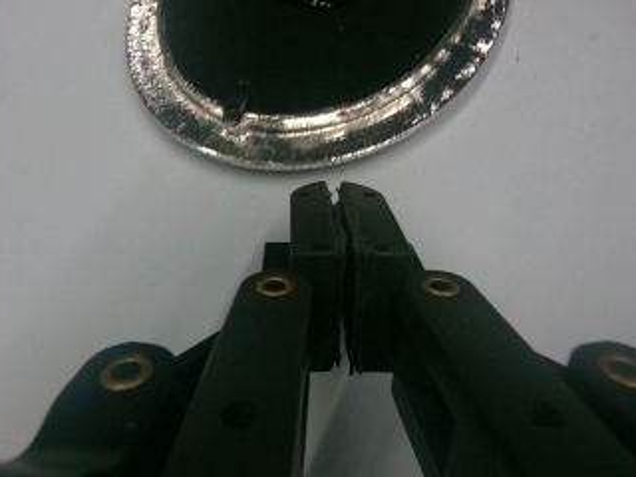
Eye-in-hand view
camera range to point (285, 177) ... 4.8 inches
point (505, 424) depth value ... 1.9 inches
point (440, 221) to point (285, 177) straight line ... 1.8 inches
